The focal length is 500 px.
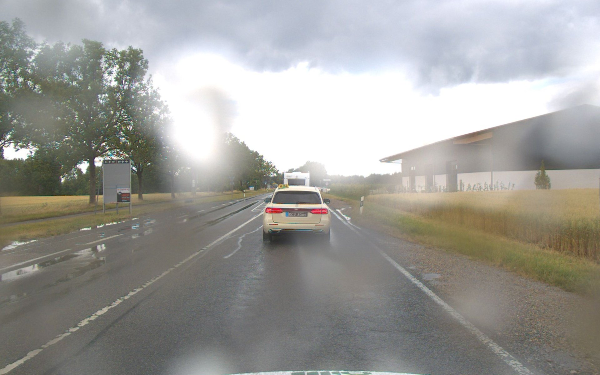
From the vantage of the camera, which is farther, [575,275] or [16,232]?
[16,232]

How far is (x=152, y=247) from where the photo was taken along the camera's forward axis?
42.3ft

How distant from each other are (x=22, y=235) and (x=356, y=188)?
177 feet

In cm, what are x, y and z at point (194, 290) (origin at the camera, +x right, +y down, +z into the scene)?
(-158, 145, 722)

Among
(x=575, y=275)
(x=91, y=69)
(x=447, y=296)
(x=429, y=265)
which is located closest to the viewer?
(x=447, y=296)

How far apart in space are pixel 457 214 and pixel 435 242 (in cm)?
990

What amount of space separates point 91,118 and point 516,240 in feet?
126

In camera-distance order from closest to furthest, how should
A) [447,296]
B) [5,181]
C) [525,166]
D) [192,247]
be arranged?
[447,296] → [192,247] → [5,181] → [525,166]

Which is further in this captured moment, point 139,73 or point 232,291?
point 139,73

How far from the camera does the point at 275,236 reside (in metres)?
12.7

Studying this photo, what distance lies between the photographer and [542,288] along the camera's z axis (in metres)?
8.10

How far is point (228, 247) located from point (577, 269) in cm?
750

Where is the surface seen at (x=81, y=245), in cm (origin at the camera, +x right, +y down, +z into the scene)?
(-627, 163, 1417)

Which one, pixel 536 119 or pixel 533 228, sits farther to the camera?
pixel 536 119

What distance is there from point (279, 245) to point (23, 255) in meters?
6.33

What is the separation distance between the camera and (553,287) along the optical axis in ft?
26.9

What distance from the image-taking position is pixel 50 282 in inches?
328

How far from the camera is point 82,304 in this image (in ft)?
21.7

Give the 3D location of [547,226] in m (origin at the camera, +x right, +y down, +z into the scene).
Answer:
(6.94, 1.15, 14.41)

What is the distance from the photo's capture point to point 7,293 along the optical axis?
7.65 m

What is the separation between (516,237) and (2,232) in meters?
19.2

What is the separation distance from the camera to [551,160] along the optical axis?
205 ft

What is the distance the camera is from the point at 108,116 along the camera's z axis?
3935 centimetres
